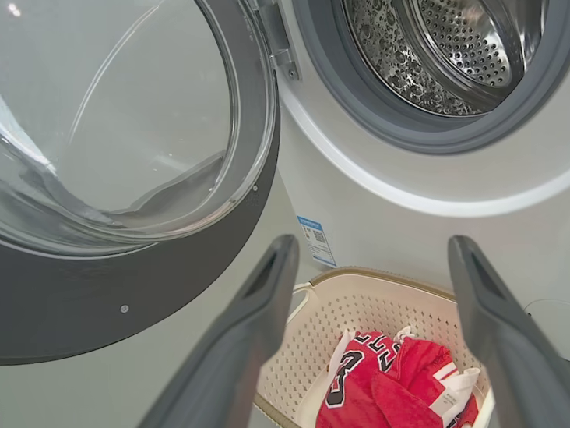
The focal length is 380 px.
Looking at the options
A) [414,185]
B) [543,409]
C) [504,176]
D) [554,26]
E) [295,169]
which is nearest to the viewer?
[543,409]

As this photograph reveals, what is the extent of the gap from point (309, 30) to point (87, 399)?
766 millimetres

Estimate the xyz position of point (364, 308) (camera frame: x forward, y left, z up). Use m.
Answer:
(0.601, -0.127, -0.153)

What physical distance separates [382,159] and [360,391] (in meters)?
0.31

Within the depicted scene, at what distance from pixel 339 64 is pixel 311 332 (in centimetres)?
39.1

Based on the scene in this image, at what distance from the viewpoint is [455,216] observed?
468 millimetres

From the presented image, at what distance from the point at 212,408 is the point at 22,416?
94.5 cm

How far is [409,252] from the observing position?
0.58 meters

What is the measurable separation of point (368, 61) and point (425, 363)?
1.338 feet

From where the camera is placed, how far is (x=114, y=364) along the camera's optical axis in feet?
2.75

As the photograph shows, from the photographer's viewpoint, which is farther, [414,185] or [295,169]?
[295,169]

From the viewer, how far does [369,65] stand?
18.90 inches

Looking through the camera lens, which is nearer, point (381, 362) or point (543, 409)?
point (543, 409)

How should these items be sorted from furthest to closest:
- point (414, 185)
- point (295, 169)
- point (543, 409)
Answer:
point (295, 169), point (414, 185), point (543, 409)

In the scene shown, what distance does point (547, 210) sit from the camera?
37.2 cm

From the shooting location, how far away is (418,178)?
0.51 metres

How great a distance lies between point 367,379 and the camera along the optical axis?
0.46 metres

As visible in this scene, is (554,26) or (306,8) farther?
(306,8)

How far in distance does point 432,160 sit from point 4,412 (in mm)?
947

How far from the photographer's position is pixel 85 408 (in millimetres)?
756

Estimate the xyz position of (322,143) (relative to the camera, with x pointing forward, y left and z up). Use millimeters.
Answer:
(598, -58, 109)

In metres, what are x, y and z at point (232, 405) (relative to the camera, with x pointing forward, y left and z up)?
(0.072, 0.010, -0.036)

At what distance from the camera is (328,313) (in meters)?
0.61
